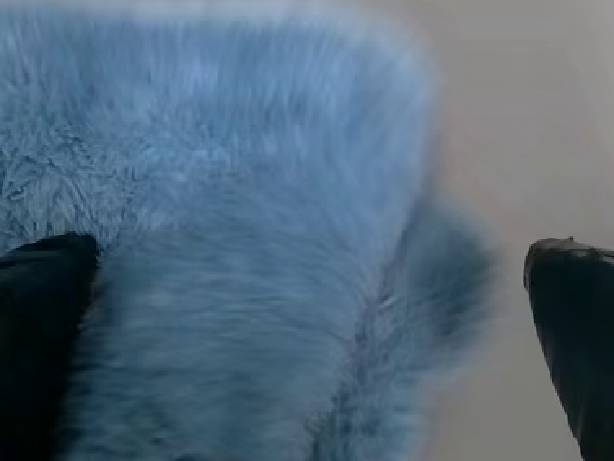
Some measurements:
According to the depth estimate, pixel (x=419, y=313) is 9.9 cm from the camera.
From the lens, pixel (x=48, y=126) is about 10.3 cm away.
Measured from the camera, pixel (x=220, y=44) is 11.1 cm away.
